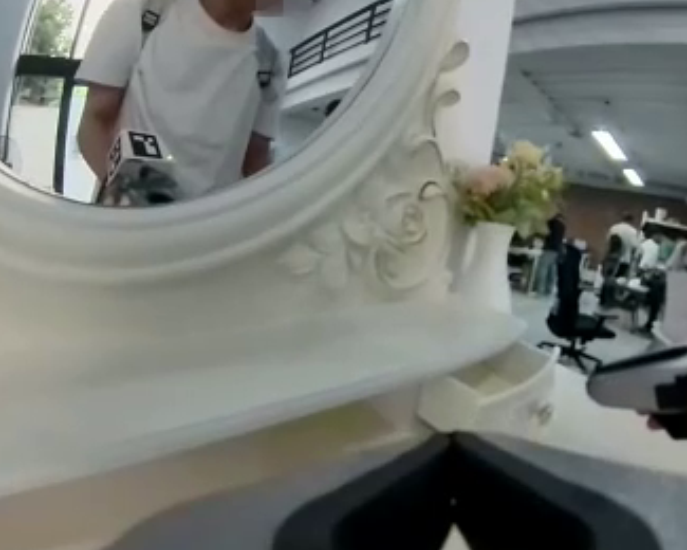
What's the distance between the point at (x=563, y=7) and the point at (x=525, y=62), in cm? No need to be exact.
about 61 cm
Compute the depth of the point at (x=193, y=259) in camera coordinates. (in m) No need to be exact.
about 0.24 m
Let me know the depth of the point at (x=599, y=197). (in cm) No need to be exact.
about 386 cm
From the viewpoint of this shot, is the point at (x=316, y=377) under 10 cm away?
no
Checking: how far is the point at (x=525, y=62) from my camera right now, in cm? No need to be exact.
about 214 cm
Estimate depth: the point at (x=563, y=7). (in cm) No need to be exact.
about 154 cm
